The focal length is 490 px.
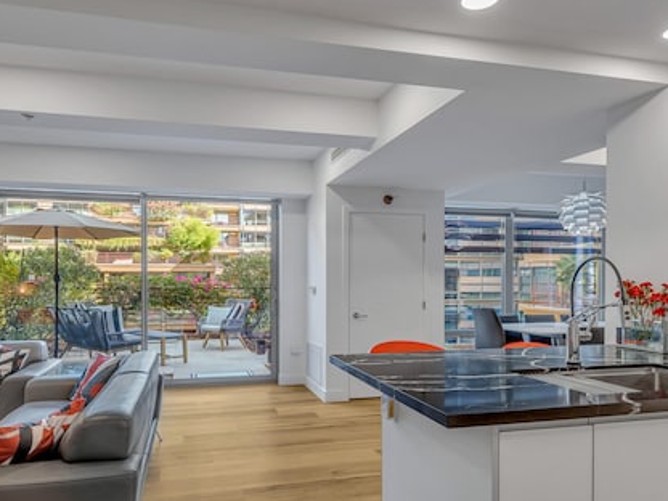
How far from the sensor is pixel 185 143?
497 cm

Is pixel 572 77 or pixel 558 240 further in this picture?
pixel 558 240

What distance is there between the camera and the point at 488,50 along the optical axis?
2.46 metres

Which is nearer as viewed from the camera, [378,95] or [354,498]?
[354,498]

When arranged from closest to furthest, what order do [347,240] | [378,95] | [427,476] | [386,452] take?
[427,476] < [386,452] < [378,95] < [347,240]

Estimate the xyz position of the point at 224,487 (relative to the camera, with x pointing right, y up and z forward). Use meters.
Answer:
(-0.70, -1.50, 2.95)

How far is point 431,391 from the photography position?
5.39 feet

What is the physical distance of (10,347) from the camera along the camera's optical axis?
164 inches

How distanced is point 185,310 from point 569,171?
15.1ft

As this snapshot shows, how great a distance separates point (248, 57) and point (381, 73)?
677mm

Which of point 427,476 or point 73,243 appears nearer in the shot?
point 427,476

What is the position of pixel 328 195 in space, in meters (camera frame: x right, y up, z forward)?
(-0.07, 0.58, 5.28)

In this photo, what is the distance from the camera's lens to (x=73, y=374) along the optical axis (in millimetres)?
3810

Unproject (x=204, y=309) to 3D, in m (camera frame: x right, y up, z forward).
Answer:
(-1.62, -0.74, 5.96)

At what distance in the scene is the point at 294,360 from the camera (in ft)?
19.7

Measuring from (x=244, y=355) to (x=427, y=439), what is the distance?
4.63m

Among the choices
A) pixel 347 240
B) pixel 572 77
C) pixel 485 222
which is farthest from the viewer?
pixel 485 222

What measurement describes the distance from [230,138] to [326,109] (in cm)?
78

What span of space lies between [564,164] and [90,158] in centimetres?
479

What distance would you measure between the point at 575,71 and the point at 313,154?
3290 mm

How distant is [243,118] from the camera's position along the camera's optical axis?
356cm

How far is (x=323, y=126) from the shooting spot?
12.4 ft

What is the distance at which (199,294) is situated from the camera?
5.94 metres
